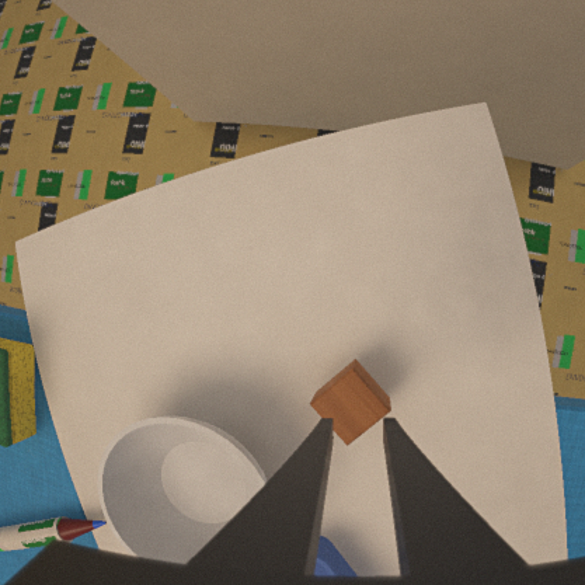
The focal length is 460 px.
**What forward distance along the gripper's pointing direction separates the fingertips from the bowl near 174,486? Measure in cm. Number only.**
5.9

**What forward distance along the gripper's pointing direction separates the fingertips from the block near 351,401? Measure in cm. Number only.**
3.5

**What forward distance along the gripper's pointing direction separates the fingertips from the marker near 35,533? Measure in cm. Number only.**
4.8

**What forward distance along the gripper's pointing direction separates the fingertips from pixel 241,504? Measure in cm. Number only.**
5.8

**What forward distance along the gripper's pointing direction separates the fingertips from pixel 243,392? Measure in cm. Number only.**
6.3

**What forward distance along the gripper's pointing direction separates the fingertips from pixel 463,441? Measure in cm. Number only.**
5.9

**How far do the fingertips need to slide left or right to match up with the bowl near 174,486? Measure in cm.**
left 10.3

